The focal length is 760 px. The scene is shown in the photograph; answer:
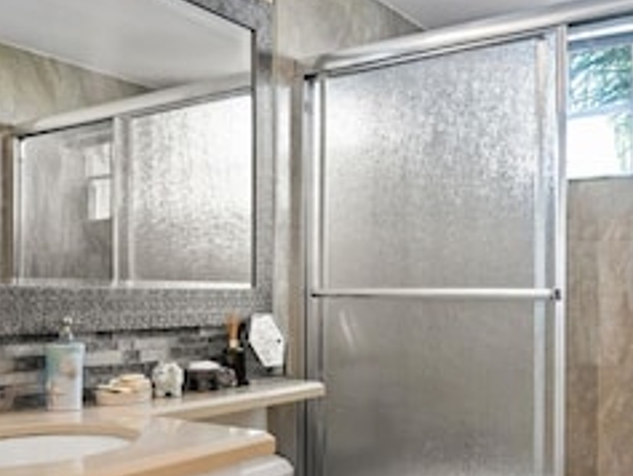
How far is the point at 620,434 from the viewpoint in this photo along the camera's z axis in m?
2.77

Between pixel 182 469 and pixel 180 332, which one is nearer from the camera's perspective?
pixel 182 469

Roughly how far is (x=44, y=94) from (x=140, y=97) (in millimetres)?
302

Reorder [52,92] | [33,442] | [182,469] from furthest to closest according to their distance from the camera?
[52,92] > [33,442] > [182,469]

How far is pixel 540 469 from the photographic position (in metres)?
2.08

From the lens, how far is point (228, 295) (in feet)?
7.29

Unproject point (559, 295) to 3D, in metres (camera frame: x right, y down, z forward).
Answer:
(0.66, 0.16, 2.07)

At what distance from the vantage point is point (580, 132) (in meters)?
2.98

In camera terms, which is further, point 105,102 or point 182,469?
point 105,102

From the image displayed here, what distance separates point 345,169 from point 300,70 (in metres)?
0.38

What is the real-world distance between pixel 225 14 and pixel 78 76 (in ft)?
1.90

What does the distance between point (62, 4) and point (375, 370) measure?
1378 millimetres

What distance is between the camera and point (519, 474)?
2.11 meters

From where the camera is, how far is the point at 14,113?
1.70m

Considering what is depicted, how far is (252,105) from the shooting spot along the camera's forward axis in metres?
2.34

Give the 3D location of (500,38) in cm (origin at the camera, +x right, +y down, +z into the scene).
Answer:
(52, -55, 221)

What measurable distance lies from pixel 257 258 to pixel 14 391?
0.89 m

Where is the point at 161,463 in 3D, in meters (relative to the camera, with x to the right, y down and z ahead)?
(-0.23, 0.34, 1.11)

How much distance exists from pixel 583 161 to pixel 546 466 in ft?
4.43

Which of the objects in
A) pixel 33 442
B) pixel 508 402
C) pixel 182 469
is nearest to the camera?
pixel 182 469

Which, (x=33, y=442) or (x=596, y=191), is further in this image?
(x=596, y=191)

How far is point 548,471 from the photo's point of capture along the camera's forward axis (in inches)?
81.5

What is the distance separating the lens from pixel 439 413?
7.43ft
